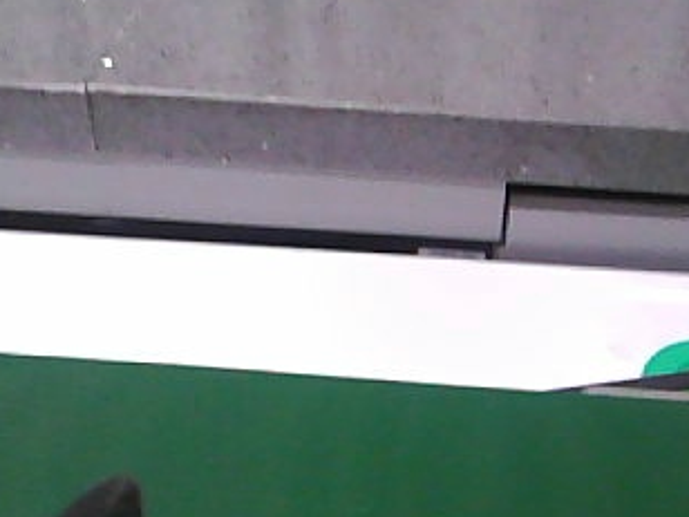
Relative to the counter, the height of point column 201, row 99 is 0.0 cm.
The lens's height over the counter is 27.9 cm.
